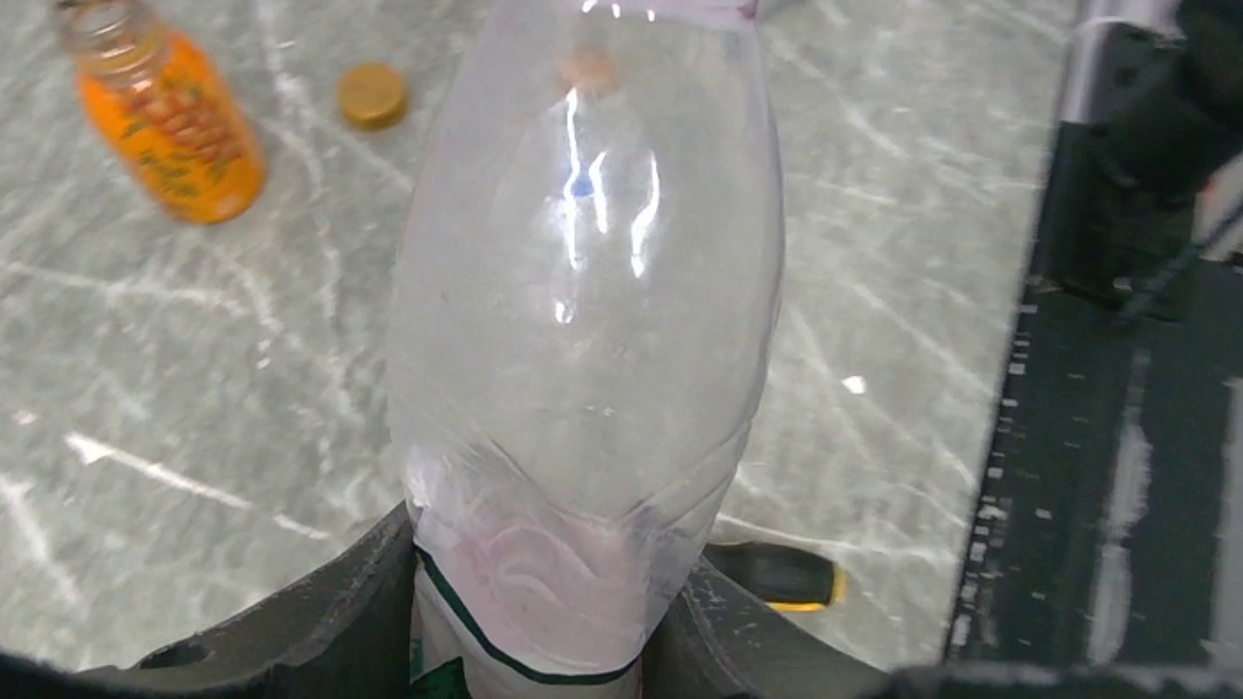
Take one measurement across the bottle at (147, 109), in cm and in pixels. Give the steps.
Physical size ≈ 5.9 cm
Endpoints: (108, 140), (208, 61)
Apparent size = sqrt((208 - 108)^2 + (140 - 61)^2) = 127 px
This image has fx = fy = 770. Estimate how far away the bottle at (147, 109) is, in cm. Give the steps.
Depth = focal length * physical size / apparent size = 770 * 5.9 / 127 = 35.8 cm
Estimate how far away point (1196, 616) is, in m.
0.36
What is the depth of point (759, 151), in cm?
9.4
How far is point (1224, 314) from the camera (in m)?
0.42
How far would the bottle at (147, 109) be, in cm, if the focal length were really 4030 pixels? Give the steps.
Depth = focal length * physical size / apparent size = 4030 * 5.9 / 127 = 187.2 cm
